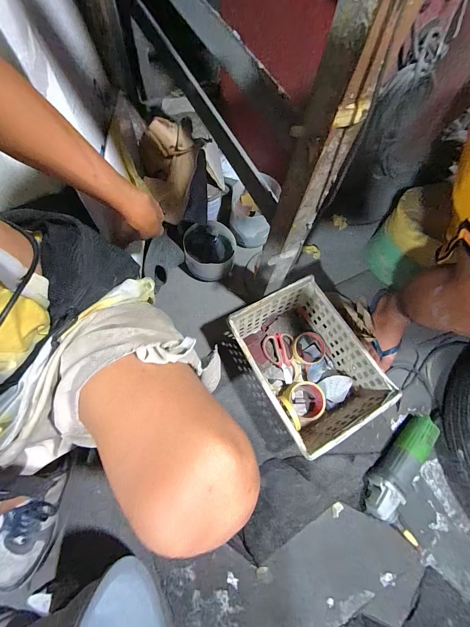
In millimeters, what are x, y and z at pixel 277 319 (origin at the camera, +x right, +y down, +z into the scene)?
(113, 17, 715)

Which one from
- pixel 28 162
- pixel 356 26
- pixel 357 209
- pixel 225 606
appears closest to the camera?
pixel 356 26

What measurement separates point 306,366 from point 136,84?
1.178m

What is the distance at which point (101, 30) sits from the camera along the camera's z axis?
2.344ft

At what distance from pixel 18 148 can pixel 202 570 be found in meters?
0.722

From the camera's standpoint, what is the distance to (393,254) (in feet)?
2.405

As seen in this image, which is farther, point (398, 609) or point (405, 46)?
point (405, 46)

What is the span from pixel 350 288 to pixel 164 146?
2.064 ft

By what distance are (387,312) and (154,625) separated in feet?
2.712

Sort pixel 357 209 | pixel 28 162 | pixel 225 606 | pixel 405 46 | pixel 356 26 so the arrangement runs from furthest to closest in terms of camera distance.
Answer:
pixel 357 209 → pixel 405 46 → pixel 225 606 → pixel 28 162 → pixel 356 26

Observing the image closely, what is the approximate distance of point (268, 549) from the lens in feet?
1.736

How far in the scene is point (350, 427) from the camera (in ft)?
1.663

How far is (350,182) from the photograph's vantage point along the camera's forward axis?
3.342 ft

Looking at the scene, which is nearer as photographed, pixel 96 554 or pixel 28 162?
pixel 28 162

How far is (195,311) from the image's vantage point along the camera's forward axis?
2.511ft

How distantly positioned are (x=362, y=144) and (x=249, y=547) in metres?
1.028

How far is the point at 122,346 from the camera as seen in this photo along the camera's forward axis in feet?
0.881

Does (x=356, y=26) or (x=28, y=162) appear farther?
(x=28, y=162)

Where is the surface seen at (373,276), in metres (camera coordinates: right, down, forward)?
(0.422, -0.113, 0.810)

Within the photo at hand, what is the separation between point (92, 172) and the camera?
317 mm

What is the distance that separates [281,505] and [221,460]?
498mm

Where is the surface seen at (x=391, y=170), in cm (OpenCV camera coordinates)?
(54.5, -49.8, 92.7)

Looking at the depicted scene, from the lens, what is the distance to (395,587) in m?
0.517
